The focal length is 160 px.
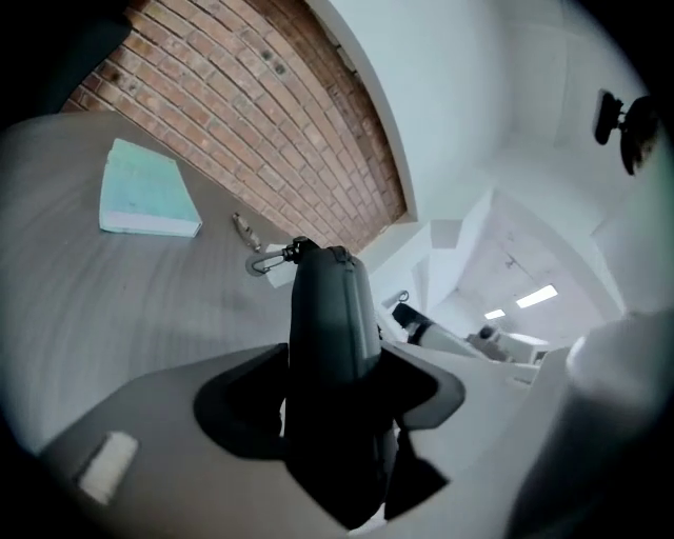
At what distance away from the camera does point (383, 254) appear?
1.050m

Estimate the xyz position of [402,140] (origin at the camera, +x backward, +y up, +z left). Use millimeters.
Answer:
(-536, 532, -294)

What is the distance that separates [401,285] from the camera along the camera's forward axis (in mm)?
2122

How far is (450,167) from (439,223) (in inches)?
14.71

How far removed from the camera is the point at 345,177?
27.55 inches

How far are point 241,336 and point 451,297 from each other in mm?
6049

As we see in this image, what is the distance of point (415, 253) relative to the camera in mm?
1157

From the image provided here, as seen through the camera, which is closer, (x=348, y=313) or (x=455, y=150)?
(x=348, y=313)

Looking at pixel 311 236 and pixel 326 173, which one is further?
pixel 311 236

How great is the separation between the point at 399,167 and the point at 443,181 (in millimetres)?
390

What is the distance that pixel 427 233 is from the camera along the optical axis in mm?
1040

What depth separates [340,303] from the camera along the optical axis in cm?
9.5

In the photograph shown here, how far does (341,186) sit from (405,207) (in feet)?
1.892

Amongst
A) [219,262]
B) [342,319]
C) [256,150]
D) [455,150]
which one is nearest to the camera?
[342,319]

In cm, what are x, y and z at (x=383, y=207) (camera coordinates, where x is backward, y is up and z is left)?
(-95.1, 37.2, -32.3)

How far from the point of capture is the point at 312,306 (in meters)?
0.096

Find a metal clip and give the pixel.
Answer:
[263,261]

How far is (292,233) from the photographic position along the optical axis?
778mm

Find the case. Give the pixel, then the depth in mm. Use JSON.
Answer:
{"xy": [332, 316], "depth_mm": 92}
